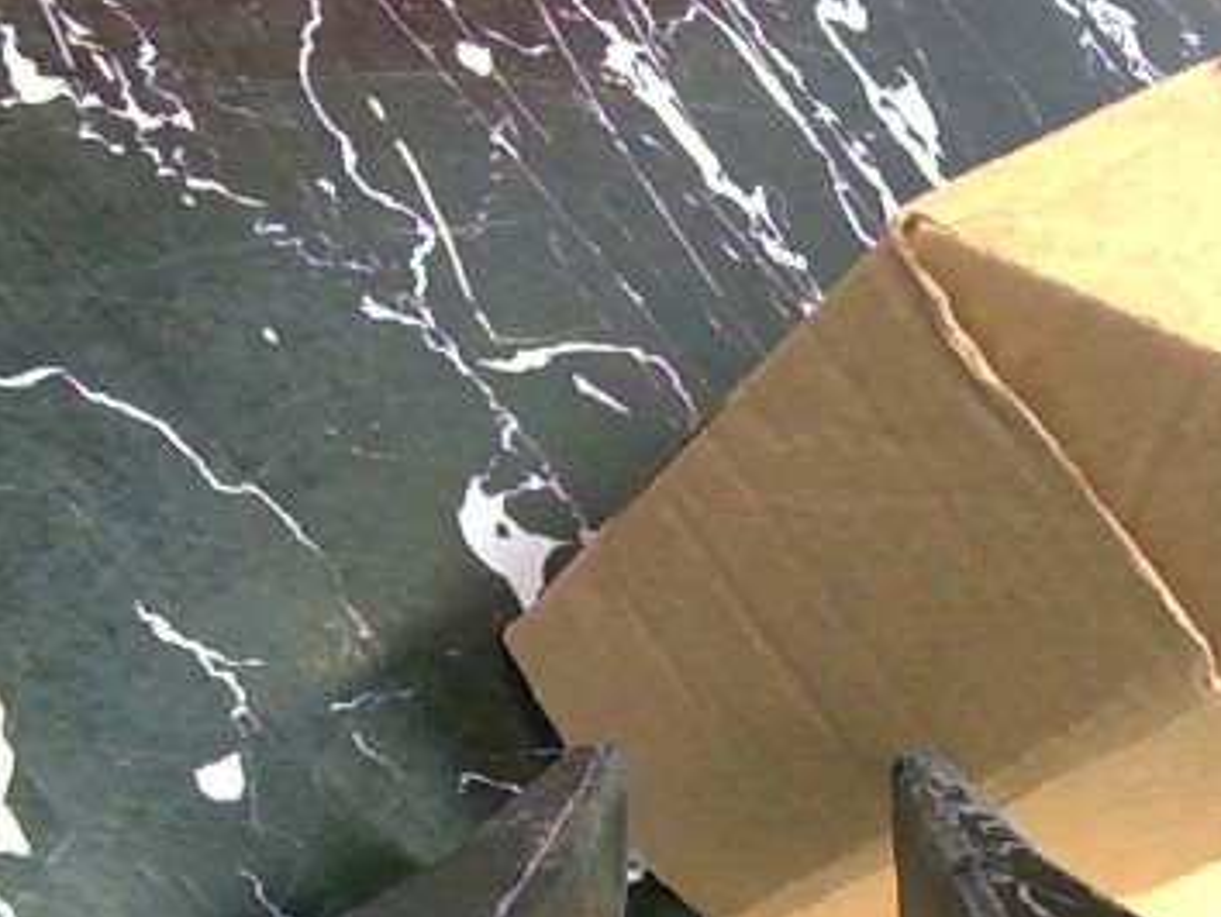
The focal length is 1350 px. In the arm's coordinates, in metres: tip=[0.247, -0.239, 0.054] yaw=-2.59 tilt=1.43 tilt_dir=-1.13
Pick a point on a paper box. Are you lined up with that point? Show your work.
Paper box: at (1008, 522)
Where the gripper would land if lowered vertically: (543, 889)
Error right in the image ≈ 0.005 m
Error up in the image ≈ 0.019 m
Image right, in the arm's axes = (cos(yaw), sin(yaw)) = (cos(-2.59), sin(-2.59)) = (-0.852, -0.524)
Image up, in the arm's axes = (-sin(yaw), cos(yaw)) = (0.524, -0.852)
Move = error right * image right + error up * image up = 0.005 * (-0.852, -0.524) + 0.019 * (0.524, -0.852) = (0.006, -0.019) m
Target = tip + move = (0.247, -0.239) + (0.006, -0.019) = (0.253, -0.258) m
Distance to move = sqrt(0.006^2 + (-0.019)^2) = 0.01992 m
Lined up (within 0.02 m)? 0.01992 < 0.02, so yes
